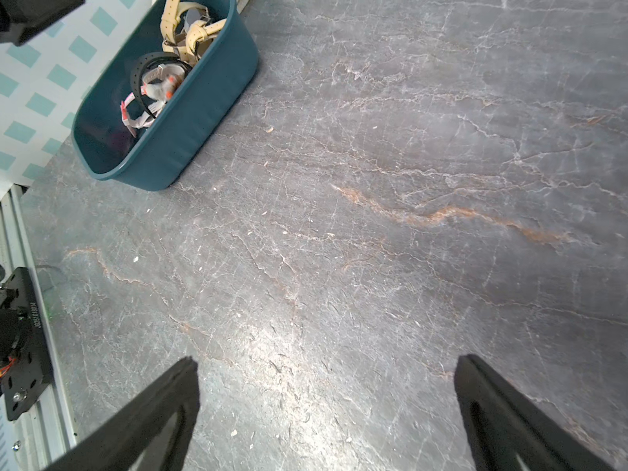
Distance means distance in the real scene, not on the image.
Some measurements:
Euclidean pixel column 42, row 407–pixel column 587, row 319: 0.609 metres
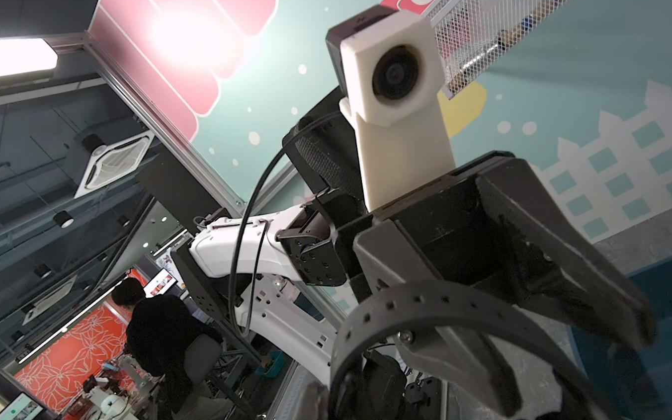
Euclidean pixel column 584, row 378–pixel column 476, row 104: 0.545 metres
